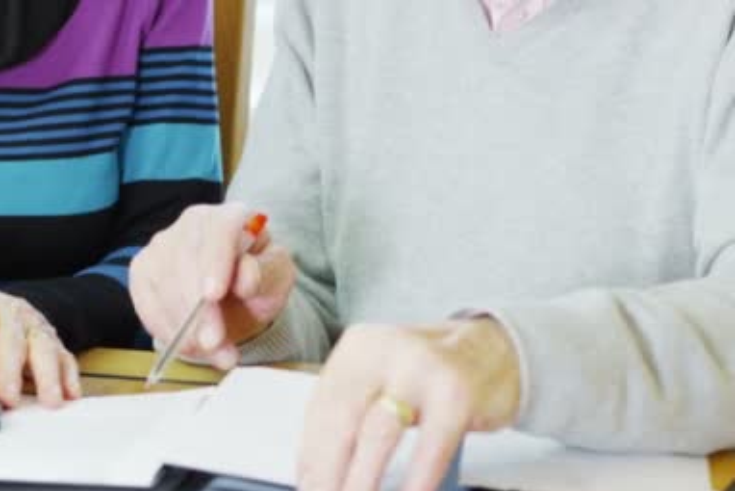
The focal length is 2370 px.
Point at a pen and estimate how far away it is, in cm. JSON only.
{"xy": [199, 307], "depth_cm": 141.2}
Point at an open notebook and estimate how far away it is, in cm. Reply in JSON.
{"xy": [226, 445], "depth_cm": 125.8}
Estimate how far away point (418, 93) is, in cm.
160.6
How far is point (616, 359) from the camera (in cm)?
124.7
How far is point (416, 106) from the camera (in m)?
1.607
